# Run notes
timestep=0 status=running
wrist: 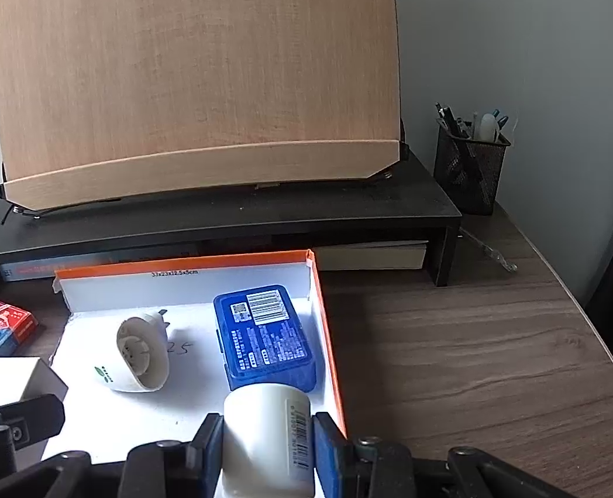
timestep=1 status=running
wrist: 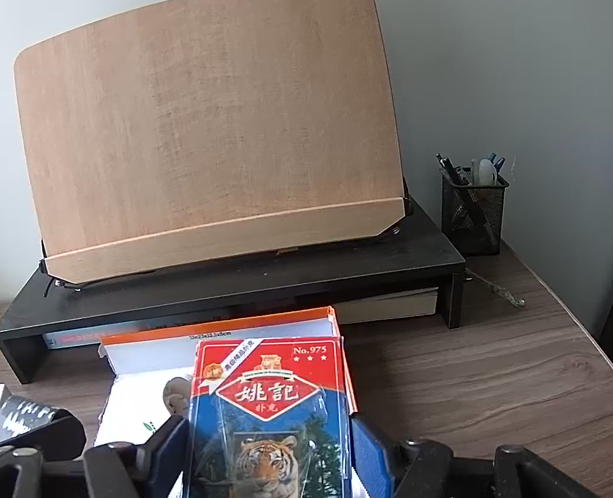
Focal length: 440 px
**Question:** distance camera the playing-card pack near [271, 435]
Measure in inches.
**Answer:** 4.9 inches.

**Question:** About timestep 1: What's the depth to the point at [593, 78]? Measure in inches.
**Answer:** 20.8 inches.

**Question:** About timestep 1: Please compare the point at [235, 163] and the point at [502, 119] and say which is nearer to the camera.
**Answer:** The point at [235, 163].

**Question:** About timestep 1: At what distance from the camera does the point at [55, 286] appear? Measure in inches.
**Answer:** 17.3 inches.

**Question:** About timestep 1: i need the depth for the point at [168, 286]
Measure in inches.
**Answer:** 16.1 inches.

